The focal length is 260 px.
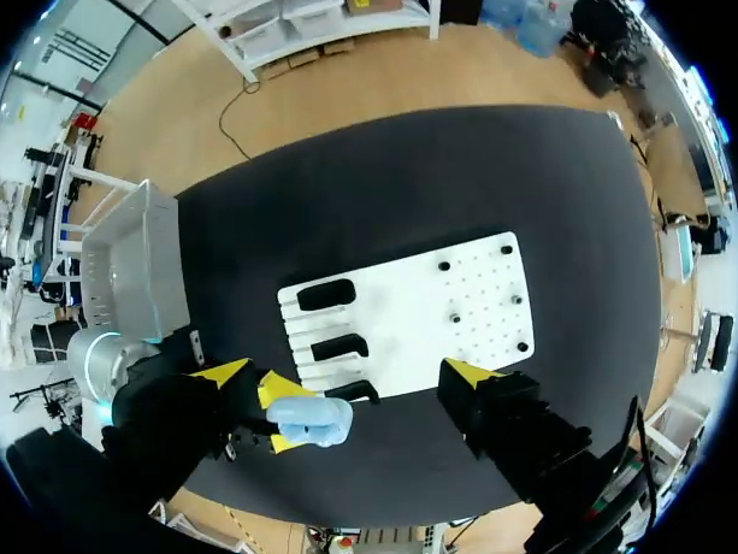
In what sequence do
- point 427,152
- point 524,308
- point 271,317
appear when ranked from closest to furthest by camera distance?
point 524,308 < point 427,152 < point 271,317

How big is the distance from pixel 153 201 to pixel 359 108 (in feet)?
3.621

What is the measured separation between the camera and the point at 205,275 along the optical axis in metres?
0.322

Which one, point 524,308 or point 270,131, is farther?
point 270,131

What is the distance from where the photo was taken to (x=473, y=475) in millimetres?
278

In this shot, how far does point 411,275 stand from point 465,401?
20.7 centimetres

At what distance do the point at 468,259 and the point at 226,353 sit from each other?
1.143 feet

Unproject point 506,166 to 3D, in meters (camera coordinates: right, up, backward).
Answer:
(0.179, 0.140, -0.272)

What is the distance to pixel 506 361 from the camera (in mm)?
267

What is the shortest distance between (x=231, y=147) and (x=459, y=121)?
1.350 m

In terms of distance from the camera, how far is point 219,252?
1.045ft

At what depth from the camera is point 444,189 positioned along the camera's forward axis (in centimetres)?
28.3

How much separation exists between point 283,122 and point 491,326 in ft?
4.407

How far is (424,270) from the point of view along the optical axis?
279mm

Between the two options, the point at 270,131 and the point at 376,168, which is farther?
the point at 270,131

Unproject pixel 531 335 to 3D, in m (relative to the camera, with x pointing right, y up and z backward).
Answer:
(0.202, -0.072, -0.263)

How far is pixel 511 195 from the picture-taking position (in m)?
0.272

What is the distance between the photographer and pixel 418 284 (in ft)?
0.918

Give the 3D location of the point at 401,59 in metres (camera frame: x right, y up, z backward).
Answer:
(0.200, 1.198, -1.017)

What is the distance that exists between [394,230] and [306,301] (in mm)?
127

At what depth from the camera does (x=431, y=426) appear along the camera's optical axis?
0.285 m

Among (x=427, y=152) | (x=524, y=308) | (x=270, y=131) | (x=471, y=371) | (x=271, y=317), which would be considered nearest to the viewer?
(x=471, y=371)

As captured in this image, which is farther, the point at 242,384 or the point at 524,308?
the point at 524,308
